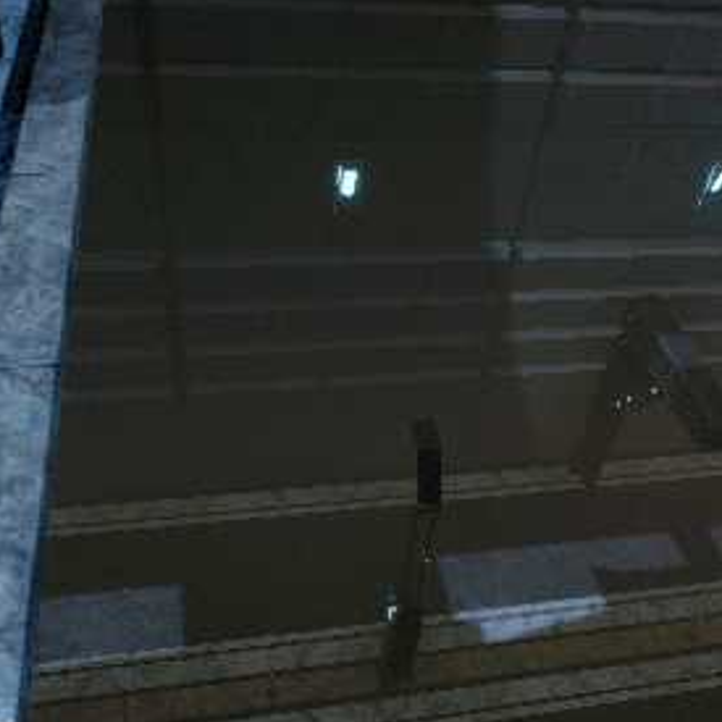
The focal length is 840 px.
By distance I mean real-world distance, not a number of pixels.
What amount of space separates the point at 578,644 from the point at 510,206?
8356 mm

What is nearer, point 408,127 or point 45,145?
point 45,145

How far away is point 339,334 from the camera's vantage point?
50.8ft

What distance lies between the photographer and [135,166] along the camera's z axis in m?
13.0

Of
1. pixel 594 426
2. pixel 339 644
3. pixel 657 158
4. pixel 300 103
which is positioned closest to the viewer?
pixel 300 103

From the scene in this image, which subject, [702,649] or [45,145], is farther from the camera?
[702,649]

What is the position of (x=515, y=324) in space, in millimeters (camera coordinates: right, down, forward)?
(2999, -659, 16057)

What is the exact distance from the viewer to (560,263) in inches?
601

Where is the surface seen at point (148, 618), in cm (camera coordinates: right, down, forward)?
(-393, 483, 1554)

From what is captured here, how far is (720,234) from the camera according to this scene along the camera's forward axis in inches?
620

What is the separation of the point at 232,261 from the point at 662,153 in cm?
751

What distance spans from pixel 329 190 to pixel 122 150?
319cm

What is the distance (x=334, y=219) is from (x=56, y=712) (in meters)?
9.52

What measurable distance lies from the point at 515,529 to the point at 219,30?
1138 centimetres

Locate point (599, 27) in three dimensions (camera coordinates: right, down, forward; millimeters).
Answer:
(3527, -4838, 12505)

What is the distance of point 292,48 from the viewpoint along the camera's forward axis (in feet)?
39.3

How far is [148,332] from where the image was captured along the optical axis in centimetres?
1473

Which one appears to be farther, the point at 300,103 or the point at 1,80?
the point at 300,103

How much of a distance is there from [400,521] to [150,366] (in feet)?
20.3

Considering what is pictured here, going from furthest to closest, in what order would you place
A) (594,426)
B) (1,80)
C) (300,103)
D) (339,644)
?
1. (594,426)
2. (339,644)
3. (300,103)
4. (1,80)

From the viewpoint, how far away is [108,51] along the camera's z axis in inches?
457

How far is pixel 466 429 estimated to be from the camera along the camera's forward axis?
18104 millimetres

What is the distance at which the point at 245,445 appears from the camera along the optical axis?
56.6 ft
